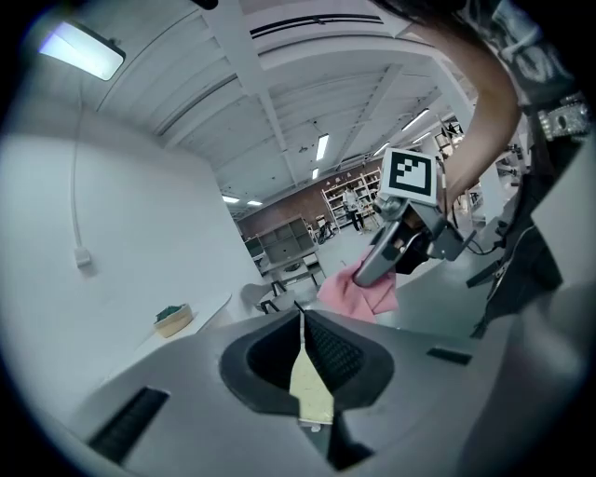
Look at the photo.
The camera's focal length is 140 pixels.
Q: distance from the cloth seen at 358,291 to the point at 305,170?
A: 476.2 centimetres
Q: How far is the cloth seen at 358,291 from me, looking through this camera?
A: 18.9 centimetres
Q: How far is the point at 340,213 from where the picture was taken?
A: 460.9 centimetres
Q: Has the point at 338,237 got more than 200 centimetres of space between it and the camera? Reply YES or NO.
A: YES
